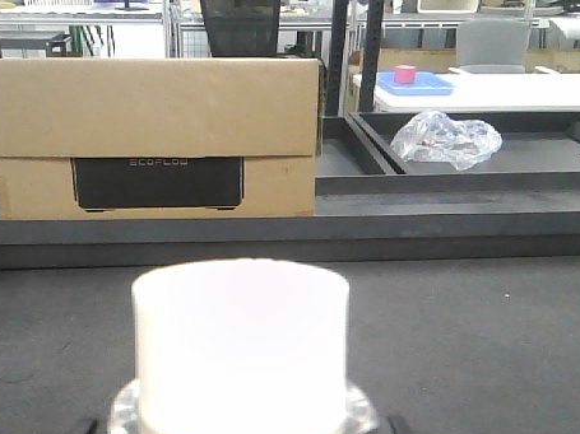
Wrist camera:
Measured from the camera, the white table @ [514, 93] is 213 centimeters away.
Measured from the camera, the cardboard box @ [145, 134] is 88 centimeters away.
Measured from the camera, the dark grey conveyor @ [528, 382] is 71 centimeters away.
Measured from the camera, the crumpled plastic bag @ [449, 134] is 141 centimeters away.
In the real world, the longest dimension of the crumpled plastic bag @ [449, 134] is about 22 centimeters.
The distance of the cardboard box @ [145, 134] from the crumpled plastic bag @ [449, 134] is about 81 centimeters.
